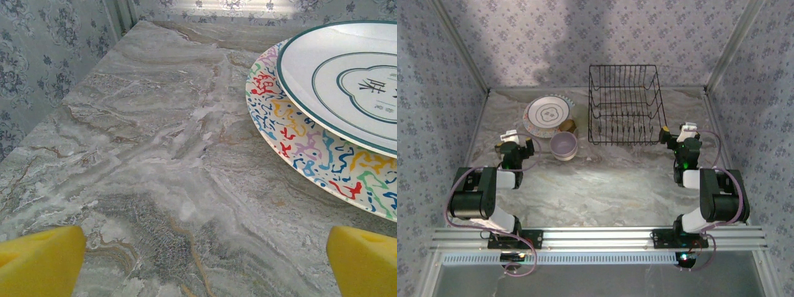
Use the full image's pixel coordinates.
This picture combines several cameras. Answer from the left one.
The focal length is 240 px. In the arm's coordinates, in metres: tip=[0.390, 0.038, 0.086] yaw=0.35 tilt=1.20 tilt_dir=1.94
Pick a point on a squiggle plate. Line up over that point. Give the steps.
Squiggle plate: at (297, 142)
Going straight down, the gripper lands at: (210, 286)
Offset right in the image ≈ 0.070 m
Offset up in the image ≈ 0.095 m
Image right, in the arm's axes = (cos(yaw), sin(yaw)) = (cos(0.35), sin(0.35)) = (0.939, 0.343)
Image up, in the arm's axes = (-sin(yaw), cos(yaw)) = (-0.343, 0.939)
Move = offset right * image right + offset up * image up = 0.070 * (0.939, 0.343) + 0.095 * (-0.343, 0.939) = (0.033, 0.113) m
New position = tip + move = (0.390, 0.038) + (0.033, 0.113) = (0.423, 0.151) m
Distance to move = sqrt(0.033^2 + 0.113^2) = 0.118 m
Lined up before moving (within 0.02 m)? 0.118 >= 0.02, so no
